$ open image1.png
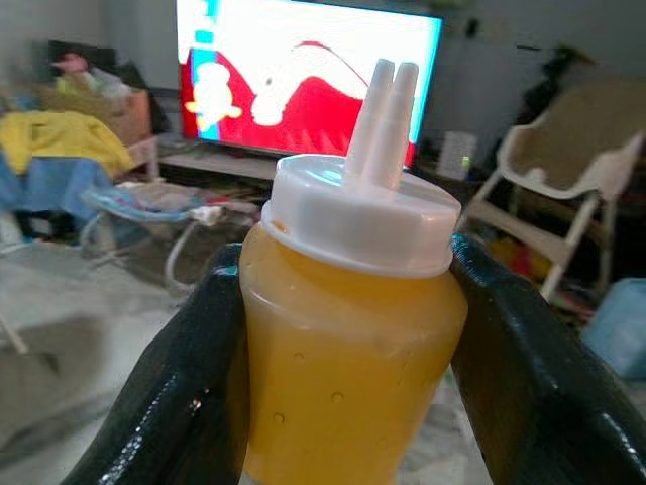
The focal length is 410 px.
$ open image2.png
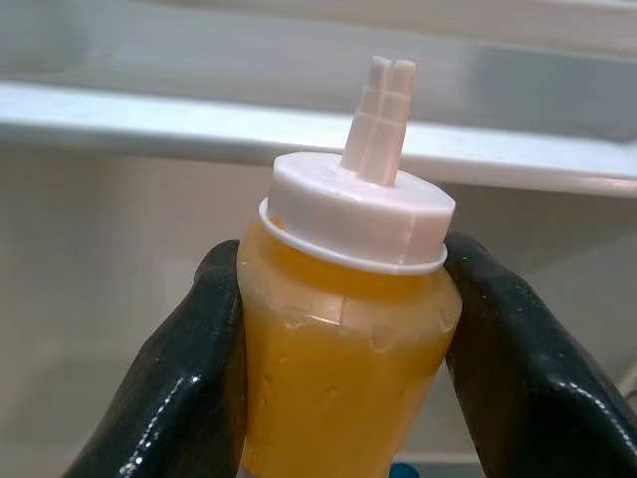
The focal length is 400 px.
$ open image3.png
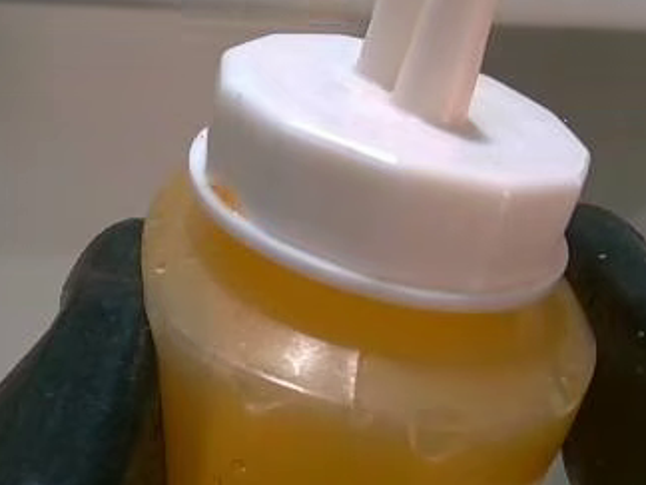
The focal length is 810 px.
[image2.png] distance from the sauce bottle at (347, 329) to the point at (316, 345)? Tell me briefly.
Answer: Just about 0.006 m.
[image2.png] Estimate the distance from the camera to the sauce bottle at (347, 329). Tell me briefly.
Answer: 0.062 m.
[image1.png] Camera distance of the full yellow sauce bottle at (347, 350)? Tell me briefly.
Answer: Roughly 0.064 m from the viewpoint.
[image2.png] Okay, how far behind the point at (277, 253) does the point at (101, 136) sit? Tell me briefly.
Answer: 0.053 m.
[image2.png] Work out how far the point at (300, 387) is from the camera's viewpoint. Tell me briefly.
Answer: About 0.067 m.
